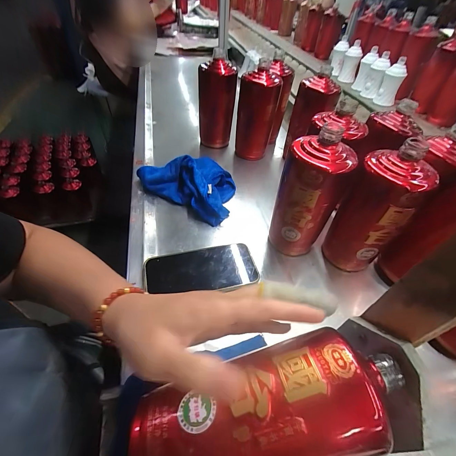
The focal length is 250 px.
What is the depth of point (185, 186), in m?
0.467
